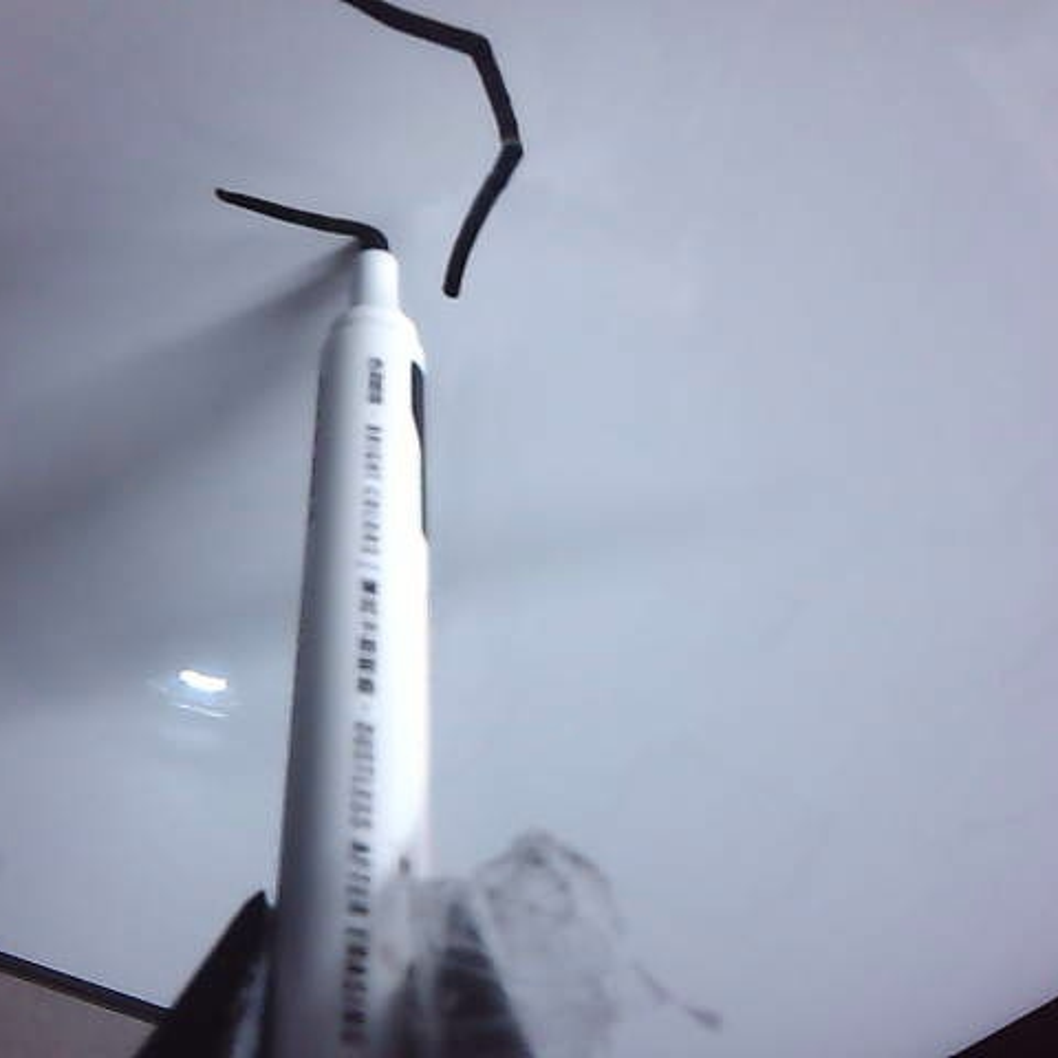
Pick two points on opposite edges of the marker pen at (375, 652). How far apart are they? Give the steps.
Real size ≈ 1.5 cm
Endpoints: (297, 645), (429, 657)
Size in pixels = √((429 - 297)² + (657 - 645)²) = 133 px
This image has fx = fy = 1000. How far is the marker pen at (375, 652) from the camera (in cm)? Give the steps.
Distance from the camera = focal length · real size / size in pixels = 1000 · 1.5 / 133 = 11.3 cm
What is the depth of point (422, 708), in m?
0.107
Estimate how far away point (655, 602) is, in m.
0.203
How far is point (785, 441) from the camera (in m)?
0.171
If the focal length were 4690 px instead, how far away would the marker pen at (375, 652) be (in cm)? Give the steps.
Distance from the camera = focal length · real size / size in pixels = 4690 · 1.5 / 133 = 52.9 cm
